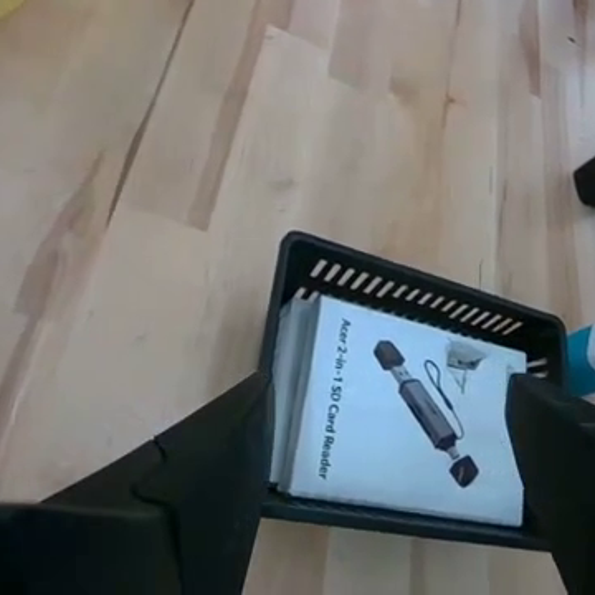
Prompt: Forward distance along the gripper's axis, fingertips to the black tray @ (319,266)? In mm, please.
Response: About 131 millimeters.

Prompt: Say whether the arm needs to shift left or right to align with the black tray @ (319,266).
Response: Left.

